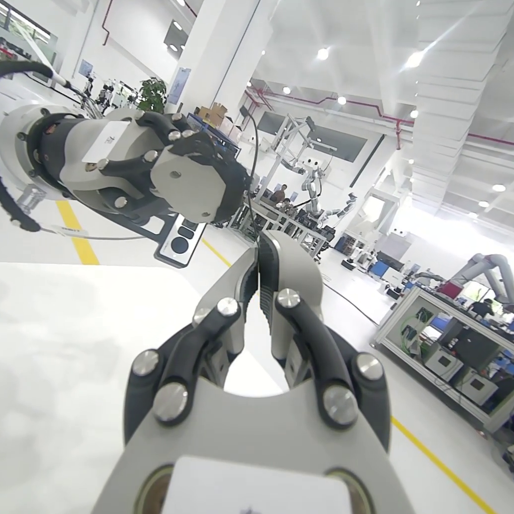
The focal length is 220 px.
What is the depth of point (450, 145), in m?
4.679
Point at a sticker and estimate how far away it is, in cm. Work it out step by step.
Position in the image: (257, 490)
Edges: (167, 490), (348, 490)
Span in the image = 348 - 167 = 181 px
True span ~ 3.5 cm
Distance from the camera = focal length * true span / span in the image = 220 * 3.5 / 181 = 4.3 cm
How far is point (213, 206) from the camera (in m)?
0.152
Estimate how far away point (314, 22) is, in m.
4.738
